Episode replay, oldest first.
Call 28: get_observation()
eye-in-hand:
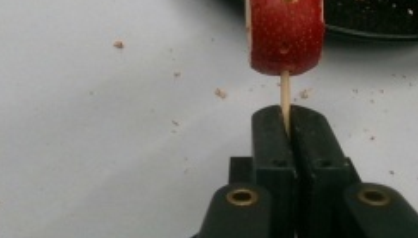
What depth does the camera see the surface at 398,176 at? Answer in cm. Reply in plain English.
Depth: 14.6 centimetres.
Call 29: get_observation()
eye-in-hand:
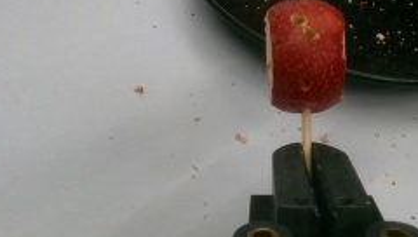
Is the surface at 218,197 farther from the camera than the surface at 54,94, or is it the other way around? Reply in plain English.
The surface at 54,94 is deeper.
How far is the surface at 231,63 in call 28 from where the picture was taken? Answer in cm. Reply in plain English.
That's 17.7 centimetres.
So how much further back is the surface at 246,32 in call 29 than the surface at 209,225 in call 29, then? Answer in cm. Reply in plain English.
Estimated 3.8 centimetres.
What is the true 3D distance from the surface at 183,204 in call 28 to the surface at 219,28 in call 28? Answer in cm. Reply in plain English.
~9.4 centimetres
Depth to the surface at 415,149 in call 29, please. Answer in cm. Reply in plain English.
16.3 centimetres from the camera.
